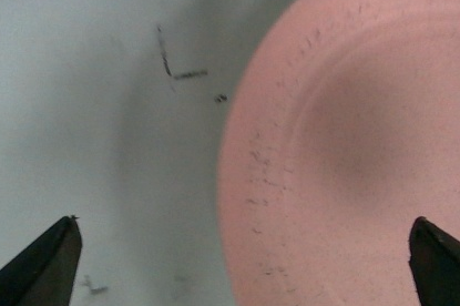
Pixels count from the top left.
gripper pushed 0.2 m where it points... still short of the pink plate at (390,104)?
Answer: Nope.
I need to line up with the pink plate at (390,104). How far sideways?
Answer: Right 0.084 m.
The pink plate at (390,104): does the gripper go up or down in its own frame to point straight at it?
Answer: Down.
